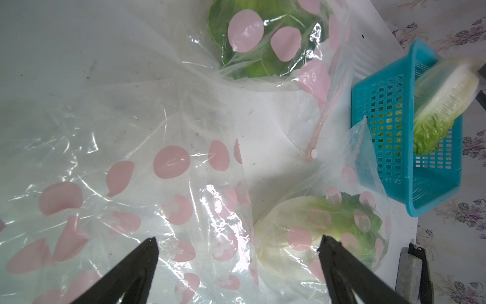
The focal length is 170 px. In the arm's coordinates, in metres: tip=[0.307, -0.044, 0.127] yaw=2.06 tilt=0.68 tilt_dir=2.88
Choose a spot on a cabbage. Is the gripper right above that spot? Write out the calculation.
Cabbage: pixel (436, 94)
Going straight down, the gripper lands at: (191, 197)
Offset right in the picture ≈ 0.407 m
Offset up in the picture ≈ 0.143 m
Picture right, in the arm's axes = (cos(yaw), sin(yaw)) = (cos(2.06), sin(2.06)) = (-0.470, 0.883)
Picture up, in the arm's axes = (-sin(yaw), cos(yaw)) = (-0.883, -0.470)
Move = offset right * picture right + offset up * picture up = 0.407 * (-0.470, 0.883) + 0.143 * (-0.883, -0.470) = (-0.318, 0.292) m
New position = tip + move = (0.307, -0.044) + (-0.318, 0.292) = (-0.011, 0.248) m
Distance to move = sqrt((-0.318)^2 + 0.292^2) = 0.432 m
Lined up (within 0.02 m)? 0.432 >= 0.02, so no
